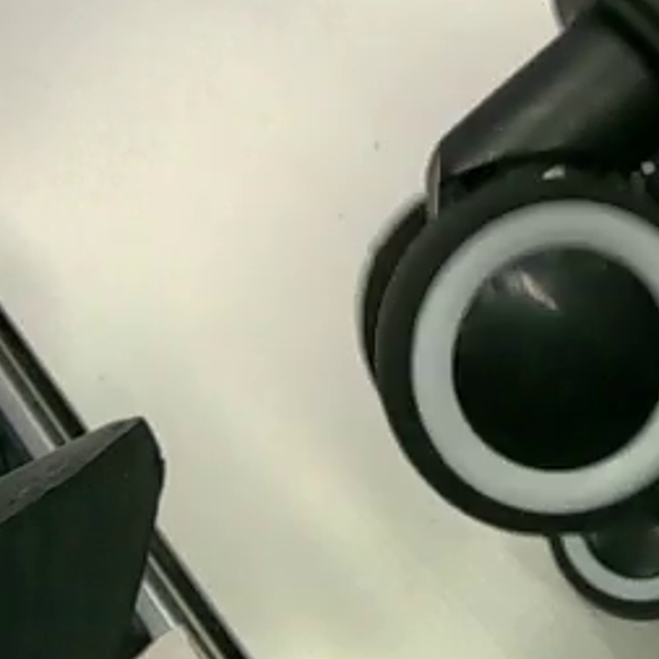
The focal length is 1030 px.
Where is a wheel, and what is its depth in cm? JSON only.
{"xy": [548, 342], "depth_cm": 15.2}
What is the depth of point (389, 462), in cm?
37.3
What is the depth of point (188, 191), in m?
0.44
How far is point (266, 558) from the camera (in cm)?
36.8
